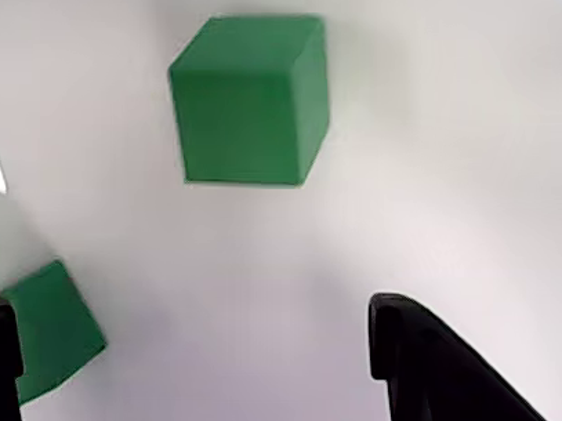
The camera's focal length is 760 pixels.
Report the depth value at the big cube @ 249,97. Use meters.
0.116 meters
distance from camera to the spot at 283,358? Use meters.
0.154 meters
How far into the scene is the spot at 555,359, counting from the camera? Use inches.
5.5 inches
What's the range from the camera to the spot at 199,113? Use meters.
0.120 meters
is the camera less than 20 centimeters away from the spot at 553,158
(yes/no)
Yes
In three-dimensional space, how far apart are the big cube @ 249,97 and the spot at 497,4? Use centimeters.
4.5 centimeters
